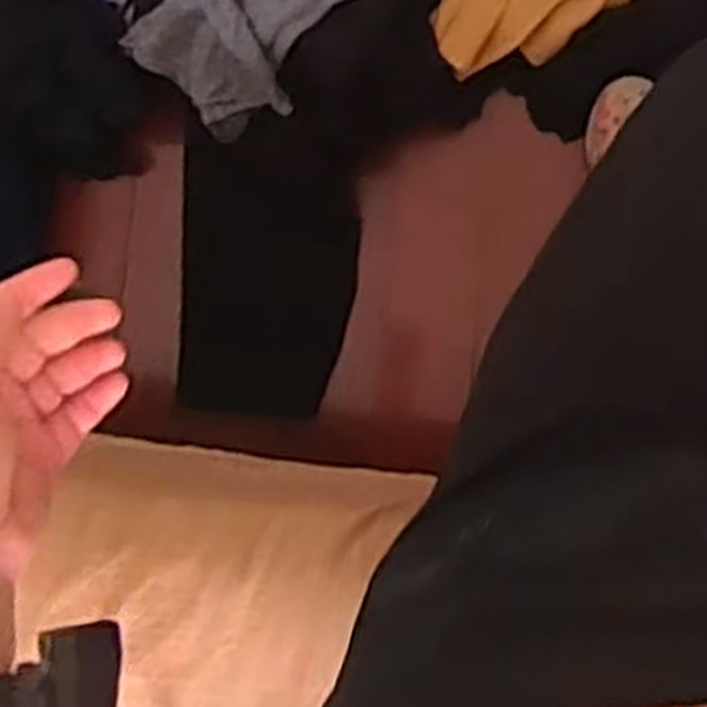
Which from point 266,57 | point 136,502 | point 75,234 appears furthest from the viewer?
point 75,234

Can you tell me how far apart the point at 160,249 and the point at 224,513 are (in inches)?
23.86

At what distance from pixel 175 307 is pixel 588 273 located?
82.1cm

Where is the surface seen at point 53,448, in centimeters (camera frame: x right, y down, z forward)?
(-13.2, 4.0, 53.9)

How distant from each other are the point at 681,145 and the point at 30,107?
0.867m

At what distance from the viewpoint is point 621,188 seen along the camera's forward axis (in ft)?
1.729

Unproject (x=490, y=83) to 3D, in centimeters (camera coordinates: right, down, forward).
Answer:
(14.7, -29.1, 116.2)

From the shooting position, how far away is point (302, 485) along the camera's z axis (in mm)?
745

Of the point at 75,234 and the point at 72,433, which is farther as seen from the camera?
the point at 75,234

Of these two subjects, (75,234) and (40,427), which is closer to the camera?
(40,427)

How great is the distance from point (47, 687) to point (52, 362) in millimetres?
138

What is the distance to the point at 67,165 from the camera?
123.8cm

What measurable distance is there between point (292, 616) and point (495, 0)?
645 mm

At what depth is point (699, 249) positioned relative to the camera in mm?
505

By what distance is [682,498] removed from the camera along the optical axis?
1.520 feet

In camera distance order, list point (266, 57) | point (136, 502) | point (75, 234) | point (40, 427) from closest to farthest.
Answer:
1. point (40, 427)
2. point (136, 502)
3. point (266, 57)
4. point (75, 234)

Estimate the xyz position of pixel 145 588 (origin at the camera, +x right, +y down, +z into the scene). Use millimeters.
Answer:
(-120, 137, 717)

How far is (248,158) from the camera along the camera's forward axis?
1.279 m

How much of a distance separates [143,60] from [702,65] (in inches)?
29.17

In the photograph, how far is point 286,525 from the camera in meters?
0.718

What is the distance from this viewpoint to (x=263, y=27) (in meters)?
1.019

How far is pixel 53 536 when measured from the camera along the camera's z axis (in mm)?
748
